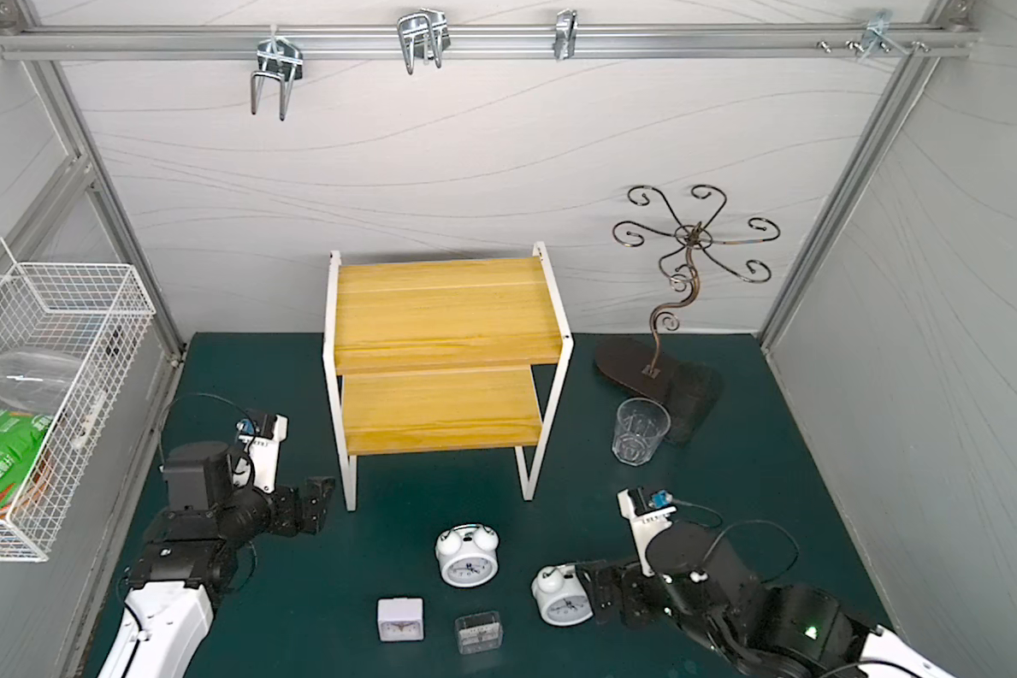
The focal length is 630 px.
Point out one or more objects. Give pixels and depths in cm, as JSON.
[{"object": "white cube alarm clock", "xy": [400, 620], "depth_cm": 83.7}, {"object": "dark metal jewelry stand", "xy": [686, 395], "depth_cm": 100.1}, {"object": "clear drinking glass", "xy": [641, 423], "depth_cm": 106.6}]
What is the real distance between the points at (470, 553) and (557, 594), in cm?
12.7
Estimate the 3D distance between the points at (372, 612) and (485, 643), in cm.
16.0
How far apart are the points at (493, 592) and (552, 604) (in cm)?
9.1
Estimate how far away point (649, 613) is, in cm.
64.6
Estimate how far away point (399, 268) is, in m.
0.865
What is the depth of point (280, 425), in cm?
73.8
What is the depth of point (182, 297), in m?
1.163
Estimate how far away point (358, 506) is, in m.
1.001
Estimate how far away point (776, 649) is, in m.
0.502
